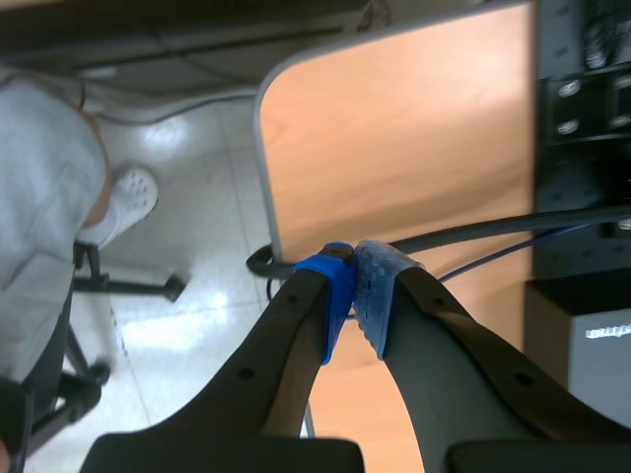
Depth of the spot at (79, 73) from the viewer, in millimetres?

I'd say 590 millimetres.

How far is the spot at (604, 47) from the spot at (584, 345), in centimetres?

The distance is about 24 centimetres.

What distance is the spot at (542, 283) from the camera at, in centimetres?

36 centimetres from the camera.

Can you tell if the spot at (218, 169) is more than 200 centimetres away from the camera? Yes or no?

No

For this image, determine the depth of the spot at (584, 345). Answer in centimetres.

Roughly 31 centimetres from the viewpoint.

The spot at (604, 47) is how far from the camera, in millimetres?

Somewhere near 307 millimetres.

